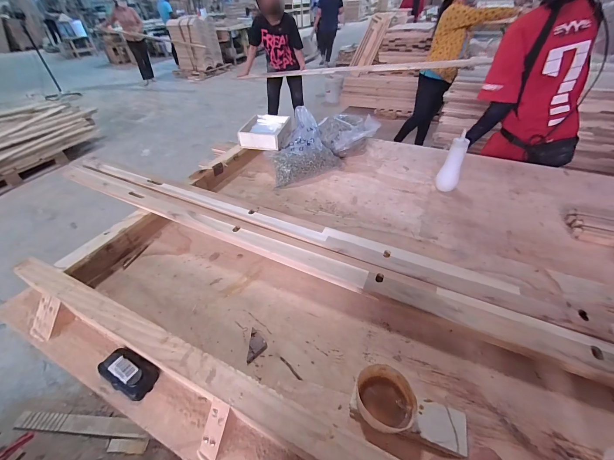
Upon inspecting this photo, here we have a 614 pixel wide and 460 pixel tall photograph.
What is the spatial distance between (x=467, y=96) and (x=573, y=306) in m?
1.85

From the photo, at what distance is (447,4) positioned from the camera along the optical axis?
1984 millimetres

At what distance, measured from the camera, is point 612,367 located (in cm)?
40.4

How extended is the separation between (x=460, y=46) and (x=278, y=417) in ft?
8.39

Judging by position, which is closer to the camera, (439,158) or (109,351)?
(109,351)

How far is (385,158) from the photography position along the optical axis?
1.03 meters

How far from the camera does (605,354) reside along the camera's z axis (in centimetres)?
41.6

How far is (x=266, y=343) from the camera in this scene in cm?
50.8

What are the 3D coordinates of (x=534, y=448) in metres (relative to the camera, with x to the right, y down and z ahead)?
(0.328, 0.315, 0.382)

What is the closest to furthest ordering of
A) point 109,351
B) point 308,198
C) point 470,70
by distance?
point 109,351
point 308,198
point 470,70

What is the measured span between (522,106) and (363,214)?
85.6cm

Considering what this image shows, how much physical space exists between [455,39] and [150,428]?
265.4cm

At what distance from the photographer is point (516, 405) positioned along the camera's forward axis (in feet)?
1.39

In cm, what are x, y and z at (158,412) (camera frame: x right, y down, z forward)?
(-24.3, 30.0, 43.6)

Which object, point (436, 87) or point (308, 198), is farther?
point (436, 87)

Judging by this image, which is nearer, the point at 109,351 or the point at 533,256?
the point at 109,351

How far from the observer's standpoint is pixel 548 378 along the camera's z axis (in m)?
0.45

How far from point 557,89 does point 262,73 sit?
2.13 metres

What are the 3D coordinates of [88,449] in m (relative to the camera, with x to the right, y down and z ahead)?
(-0.845, 0.850, 1.031)

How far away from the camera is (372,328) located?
527 mm

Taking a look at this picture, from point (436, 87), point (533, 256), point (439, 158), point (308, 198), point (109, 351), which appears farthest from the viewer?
point (436, 87)

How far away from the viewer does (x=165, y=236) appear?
74.4 centimetres

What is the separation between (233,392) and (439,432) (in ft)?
1.00
